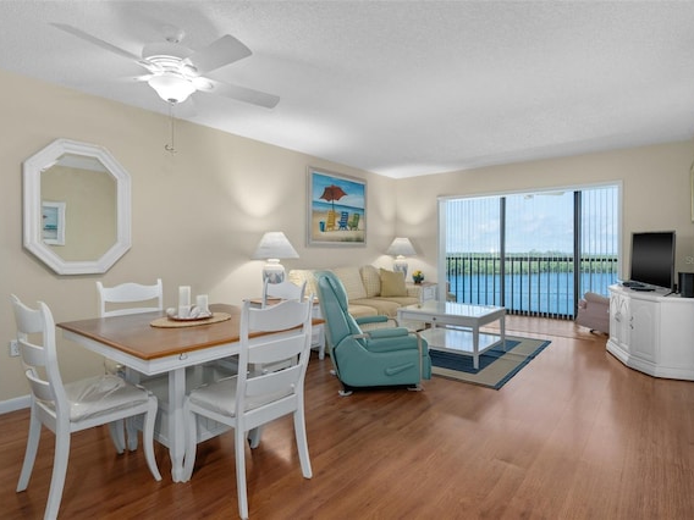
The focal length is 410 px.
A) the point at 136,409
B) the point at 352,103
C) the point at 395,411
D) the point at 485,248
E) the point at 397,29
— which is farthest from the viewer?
the point at 485,248

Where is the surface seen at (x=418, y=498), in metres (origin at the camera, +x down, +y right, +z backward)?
(1.13, 0.34, -1.96)

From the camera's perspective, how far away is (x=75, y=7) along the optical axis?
2114mm

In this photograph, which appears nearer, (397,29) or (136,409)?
(136,409)

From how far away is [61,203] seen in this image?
3.15 meters

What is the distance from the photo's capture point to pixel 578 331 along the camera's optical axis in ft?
19.3

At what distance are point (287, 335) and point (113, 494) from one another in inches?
43.8

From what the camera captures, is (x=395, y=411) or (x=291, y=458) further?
(x=395, y=411)

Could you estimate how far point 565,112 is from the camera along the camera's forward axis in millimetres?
3816

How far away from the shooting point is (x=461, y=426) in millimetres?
2736

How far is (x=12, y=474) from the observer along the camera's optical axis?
214 cm

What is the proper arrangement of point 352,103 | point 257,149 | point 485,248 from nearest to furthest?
point 352,103, point 257,149, point 485,248

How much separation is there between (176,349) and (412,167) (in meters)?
5.09

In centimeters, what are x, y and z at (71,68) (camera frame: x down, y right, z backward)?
(-135, -194, -285)

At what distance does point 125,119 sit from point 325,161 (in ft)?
8.84

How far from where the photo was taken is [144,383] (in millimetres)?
2390

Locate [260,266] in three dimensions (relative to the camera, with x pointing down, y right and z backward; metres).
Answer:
(0.08, -1.00, -4.75)

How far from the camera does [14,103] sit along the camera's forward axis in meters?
2.91

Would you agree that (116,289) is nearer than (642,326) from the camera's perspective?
Yes

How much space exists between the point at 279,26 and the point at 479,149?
11.4 feet

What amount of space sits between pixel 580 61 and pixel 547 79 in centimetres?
30

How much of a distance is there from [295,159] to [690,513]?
465 centimetres

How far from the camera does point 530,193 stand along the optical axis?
584 cm
